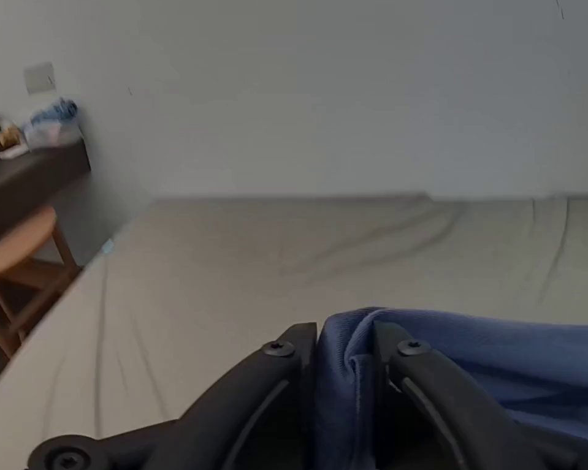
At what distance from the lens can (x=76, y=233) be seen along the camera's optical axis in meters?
1.407

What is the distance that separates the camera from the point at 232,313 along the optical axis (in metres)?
0.729

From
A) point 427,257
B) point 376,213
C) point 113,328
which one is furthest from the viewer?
point 376,213

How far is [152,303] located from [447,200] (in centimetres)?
90.5

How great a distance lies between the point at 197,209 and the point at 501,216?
3.152 ft

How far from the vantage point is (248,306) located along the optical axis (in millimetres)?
746

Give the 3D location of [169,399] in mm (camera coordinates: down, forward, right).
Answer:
(291, 554, -219)

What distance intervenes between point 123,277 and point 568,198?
1.420m

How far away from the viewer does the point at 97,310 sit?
73.8 centimetres

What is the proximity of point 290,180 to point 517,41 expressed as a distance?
826 mm

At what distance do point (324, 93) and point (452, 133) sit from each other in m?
0.406

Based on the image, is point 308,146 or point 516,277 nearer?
point 516,277

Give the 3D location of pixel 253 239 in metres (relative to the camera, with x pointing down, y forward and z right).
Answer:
(0.015, 0.951, -0.110)

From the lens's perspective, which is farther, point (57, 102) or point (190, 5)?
point (57, 102)

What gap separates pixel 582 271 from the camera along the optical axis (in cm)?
68.0

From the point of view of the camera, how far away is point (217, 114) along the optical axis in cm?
101.9

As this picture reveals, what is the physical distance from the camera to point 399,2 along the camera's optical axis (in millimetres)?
762

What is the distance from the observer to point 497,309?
25.52 inches

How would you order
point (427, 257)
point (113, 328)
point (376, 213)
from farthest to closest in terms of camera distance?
1. point (376, 213)
2. point (427, 257)
3. point (113, 328)

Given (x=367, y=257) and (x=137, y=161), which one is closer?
(x=367, y=257)

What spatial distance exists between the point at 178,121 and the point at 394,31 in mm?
718

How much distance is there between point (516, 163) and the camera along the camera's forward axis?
95.8 centimetres

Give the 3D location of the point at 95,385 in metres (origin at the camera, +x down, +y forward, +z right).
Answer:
(0.294, 0.567, -0.375)
